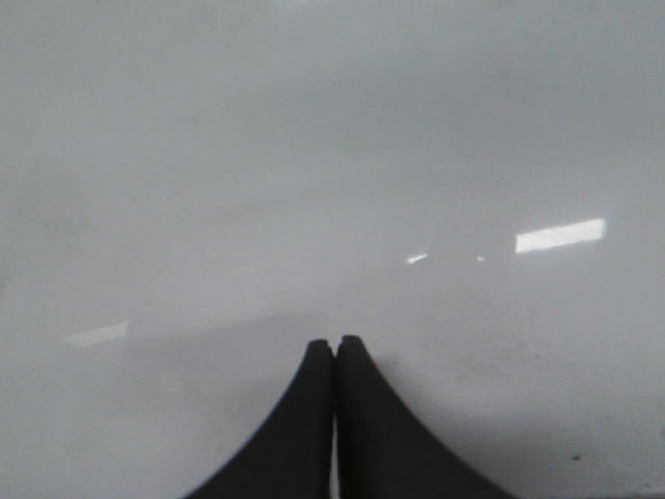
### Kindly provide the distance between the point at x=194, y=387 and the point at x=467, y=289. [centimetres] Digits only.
9.0

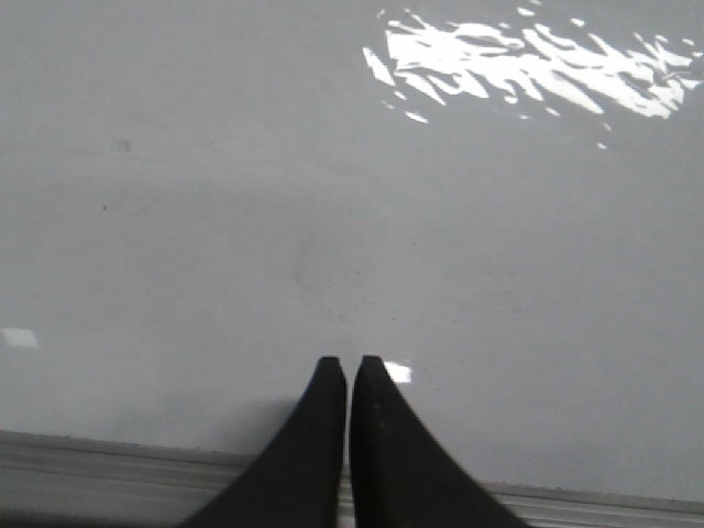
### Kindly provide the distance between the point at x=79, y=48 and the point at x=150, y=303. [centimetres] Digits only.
8.0

